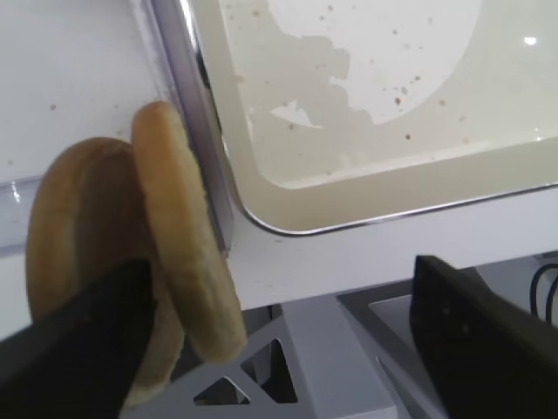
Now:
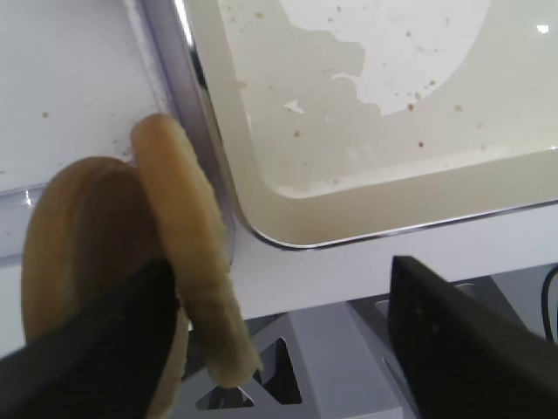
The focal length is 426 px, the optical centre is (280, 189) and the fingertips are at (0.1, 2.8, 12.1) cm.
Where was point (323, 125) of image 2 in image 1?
[315, 119]
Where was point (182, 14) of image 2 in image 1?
[185, 9]
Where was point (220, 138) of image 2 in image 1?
[219, 127]
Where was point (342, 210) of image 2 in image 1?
[334, 200]
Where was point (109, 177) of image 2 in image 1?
[118, 157]
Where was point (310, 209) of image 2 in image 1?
[305, 197]
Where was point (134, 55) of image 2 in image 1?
[139, 50]
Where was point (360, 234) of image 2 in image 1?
[351, 221]
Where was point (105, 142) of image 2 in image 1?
[110, 132]
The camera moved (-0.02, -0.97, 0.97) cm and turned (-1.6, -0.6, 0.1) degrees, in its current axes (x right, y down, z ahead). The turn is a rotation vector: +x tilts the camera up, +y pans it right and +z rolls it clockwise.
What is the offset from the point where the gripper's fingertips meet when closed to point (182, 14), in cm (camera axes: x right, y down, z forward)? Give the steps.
Match in image 1: (185, 9)
Lens distortion: small
Without the rotation = (185, 9) rotated by (1.6, 0.6, -0.1) degrees = (188, -5)
Disparity in y = -5 - 14 = -19 px
Pixels from centre = -5 - 189 = -194 px
Depth = (focal length * move down - pixels from centre * move ahead) / disparity = (426 * (-0.97) - (-194) * 0.97) / (-19) = (-413.22 - (-188.18)) / (-19) = -225.04 / (-19) = 11.8 cm
Right of the camera = (x - centre x) * depth / focal length = (182 - 280) * 11.8 / 426 = -2.7 cm
Down from the camera = (y - centre y) * depth / focal length = (14 - 189) * 11.8 / 426 = -4.8 cm
From the fingertips = (right, down, depth) - fingertips = (-2.7, -4.8, 11.8) - (0.1, 2.8, 12.1) = (-2.8, -7.6, -0.3) cm
Would the fingertips close on that exact spot? no
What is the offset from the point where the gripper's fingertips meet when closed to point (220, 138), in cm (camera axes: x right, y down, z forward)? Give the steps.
Match in image 1: (219, 127)
Lens distortion: small
Without the rotation = (219, 127) rotated by (1.6, 0.6, -0.1) degrees = (223, 115)
Disparity in y = 115 - 138 = -23 px
Pixels from centre = 115 - 189 = -74 px
Depth = (focal length * move down - pixels from centre * move ahead) / disparity = (426 * (-0.97) - (-74) * 0.97) / (-23) = (-413.22 - (-71.78)) / (-23) = -341.44 / (-23) = 14.8 cm
Right of the camera = (x - centre x) * depth / focal length = (220 - 280) * 14.8 / 426 = -2.1 cm
Down from the camera = (y - centre y) * depth / focal length = (138 - 189) * 14.8 / 426 = -1.8 cm
From the fingertips = (right, down, depth) - fingertips = (-2.1, -1.8, 14.8) - (0.1, 2.8, 12.1) = (-2.2, -4.6, 2.7) cm
Would the fingertips close on that exact spot? no
